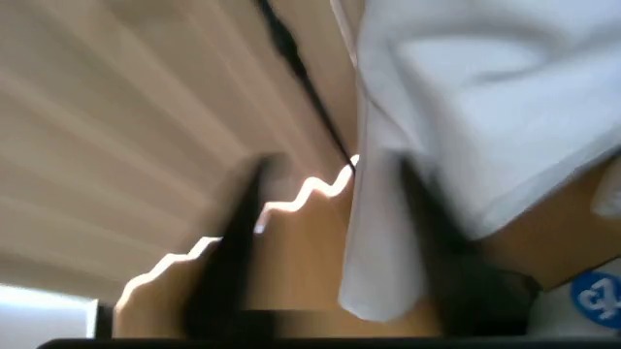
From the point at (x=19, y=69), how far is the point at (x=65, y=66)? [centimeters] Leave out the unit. 7.3
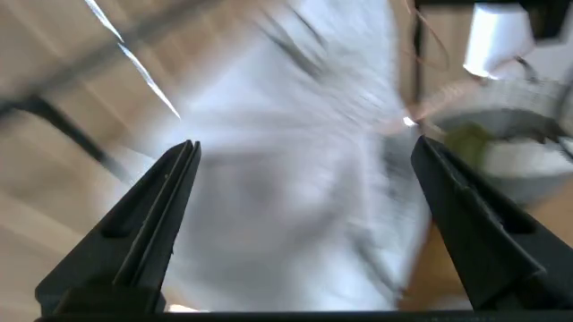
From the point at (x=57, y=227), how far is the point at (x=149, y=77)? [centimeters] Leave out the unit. 44.3
